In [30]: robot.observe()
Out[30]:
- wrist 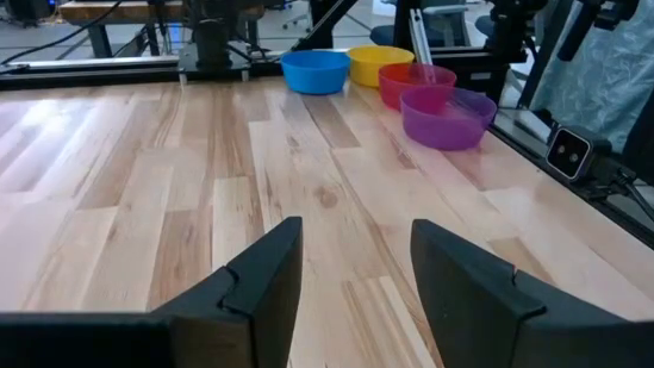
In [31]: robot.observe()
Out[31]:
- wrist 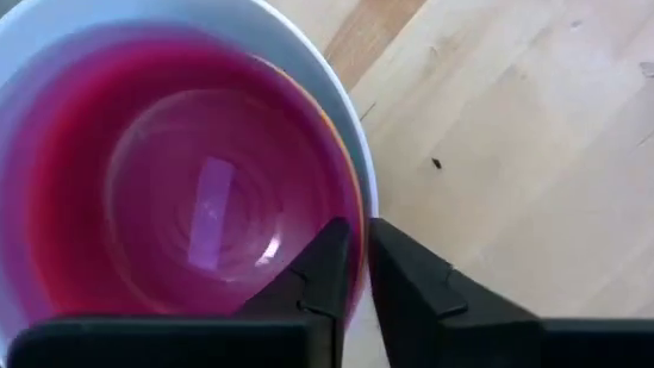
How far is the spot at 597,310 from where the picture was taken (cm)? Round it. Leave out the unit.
16

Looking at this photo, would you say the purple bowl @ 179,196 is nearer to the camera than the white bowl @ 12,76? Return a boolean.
False

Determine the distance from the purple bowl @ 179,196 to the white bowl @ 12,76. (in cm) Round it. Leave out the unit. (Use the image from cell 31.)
7

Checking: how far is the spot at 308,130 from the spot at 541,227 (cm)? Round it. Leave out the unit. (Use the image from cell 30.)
30

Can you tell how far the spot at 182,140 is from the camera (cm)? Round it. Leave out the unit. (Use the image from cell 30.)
49

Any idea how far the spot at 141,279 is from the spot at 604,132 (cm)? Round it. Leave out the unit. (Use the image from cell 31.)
20

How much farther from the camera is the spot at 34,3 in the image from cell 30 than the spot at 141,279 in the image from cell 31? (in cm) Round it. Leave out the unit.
287

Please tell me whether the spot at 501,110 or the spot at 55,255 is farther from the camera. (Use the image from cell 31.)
spot at 501,110

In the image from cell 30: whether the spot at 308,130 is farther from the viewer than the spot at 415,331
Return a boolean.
True

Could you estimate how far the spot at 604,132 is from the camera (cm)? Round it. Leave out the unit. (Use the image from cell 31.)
16

